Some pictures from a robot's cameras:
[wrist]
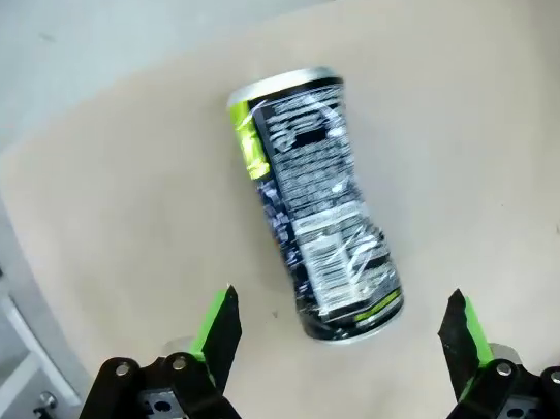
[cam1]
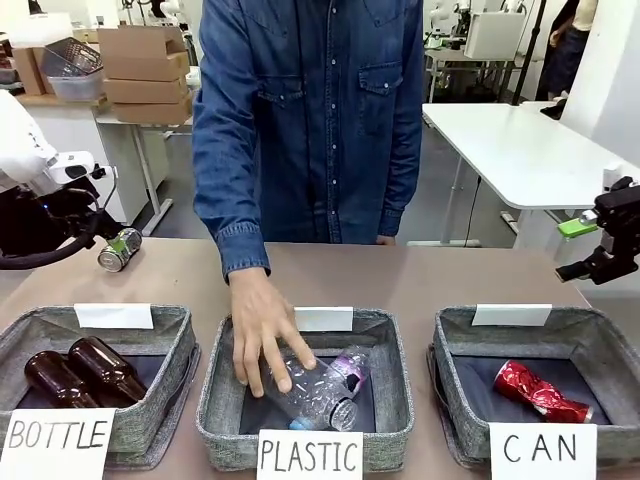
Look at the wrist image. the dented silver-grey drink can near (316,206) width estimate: 39 mm
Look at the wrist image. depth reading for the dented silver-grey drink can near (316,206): 146 mm
